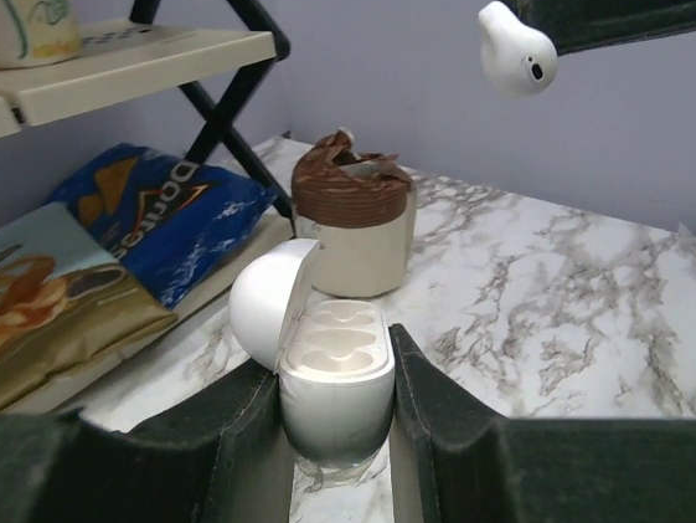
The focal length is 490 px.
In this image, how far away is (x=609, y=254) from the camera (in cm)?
54.2

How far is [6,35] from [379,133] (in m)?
0.543

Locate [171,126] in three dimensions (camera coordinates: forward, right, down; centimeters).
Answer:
(71.8, -25.6, -19.6)

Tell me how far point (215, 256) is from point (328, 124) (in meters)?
0.481

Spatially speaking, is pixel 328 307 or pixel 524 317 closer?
pixel 328 307

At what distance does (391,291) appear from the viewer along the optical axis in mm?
505

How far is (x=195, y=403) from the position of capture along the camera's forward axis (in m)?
0.088

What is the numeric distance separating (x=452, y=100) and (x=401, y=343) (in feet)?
2.185

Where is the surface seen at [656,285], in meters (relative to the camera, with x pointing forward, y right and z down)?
(0.493, 0.323, 0.025)

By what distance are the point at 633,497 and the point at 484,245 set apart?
0.557m

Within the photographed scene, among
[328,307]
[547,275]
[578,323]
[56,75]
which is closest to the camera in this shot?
[328,307]

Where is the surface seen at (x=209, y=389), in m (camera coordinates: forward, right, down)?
(0.095, -0.027, 0.025)

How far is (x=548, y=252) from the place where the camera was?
55.0cm

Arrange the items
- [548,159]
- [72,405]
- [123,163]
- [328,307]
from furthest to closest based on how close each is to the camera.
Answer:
[548,159] → [123,163] → [72,405] → [328,307]

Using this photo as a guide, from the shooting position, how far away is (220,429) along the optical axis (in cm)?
7.4

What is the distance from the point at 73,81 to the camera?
1.096 feet

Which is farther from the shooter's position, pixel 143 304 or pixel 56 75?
pixel 143 304

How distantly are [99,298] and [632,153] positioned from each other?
2.062 ft

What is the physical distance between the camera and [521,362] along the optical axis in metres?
0.415

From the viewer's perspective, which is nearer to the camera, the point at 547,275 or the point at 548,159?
the point at 547,275

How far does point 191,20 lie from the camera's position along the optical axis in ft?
2.331

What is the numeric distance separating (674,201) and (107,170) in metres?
0.705

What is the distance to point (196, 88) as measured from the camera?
0.581 m
